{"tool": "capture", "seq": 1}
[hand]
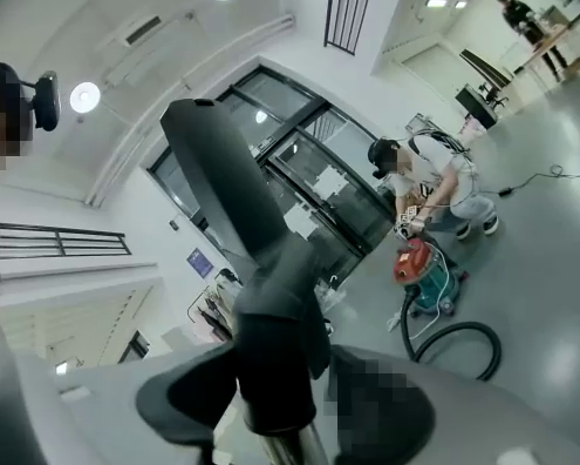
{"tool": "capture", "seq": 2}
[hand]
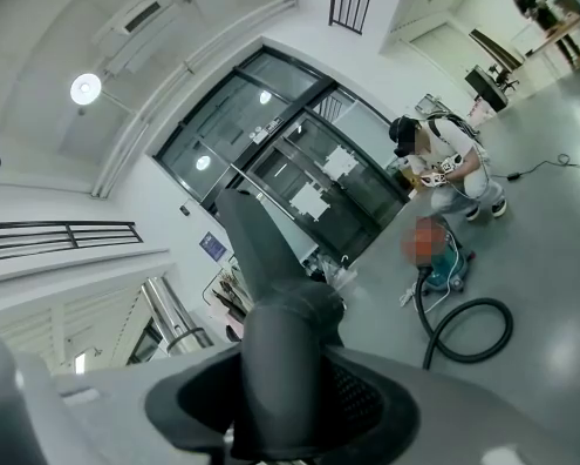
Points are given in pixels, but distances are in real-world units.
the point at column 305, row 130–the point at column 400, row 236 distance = 8.1 ft.
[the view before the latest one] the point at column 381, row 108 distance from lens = 9.7 ft.
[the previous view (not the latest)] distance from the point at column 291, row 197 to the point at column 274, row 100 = 8.1 ft.
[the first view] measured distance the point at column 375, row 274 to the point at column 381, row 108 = 10.2 ft.
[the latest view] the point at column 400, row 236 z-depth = 7.3 ft.
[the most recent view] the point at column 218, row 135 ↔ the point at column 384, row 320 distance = 13.3 ft.
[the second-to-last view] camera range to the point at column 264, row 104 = 11.8 ft.
